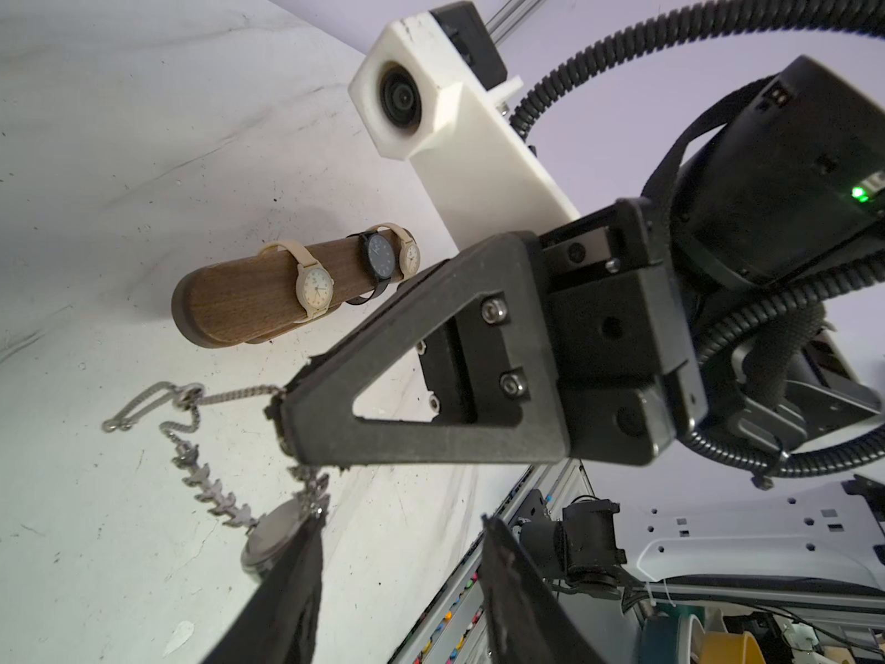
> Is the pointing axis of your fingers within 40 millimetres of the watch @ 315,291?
No
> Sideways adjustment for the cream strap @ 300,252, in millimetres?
80 millimetres to the left
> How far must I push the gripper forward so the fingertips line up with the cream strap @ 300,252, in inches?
8.3 inches
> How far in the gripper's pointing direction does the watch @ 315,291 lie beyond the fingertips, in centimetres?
20.0 centimetres
